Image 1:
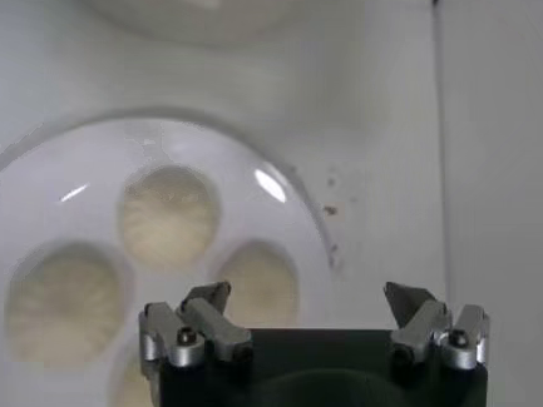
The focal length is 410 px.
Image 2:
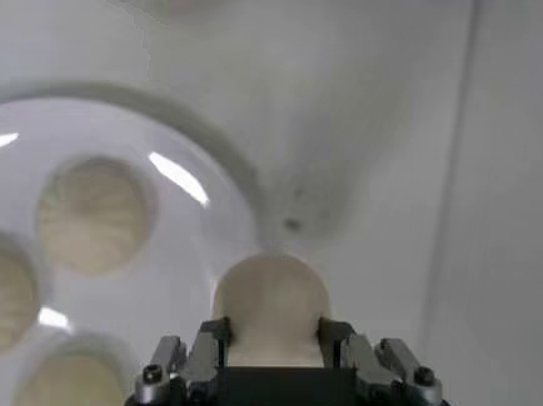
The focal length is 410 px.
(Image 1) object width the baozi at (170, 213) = 8.6 centimetres.
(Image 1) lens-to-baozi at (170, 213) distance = 36.4 centimetres.
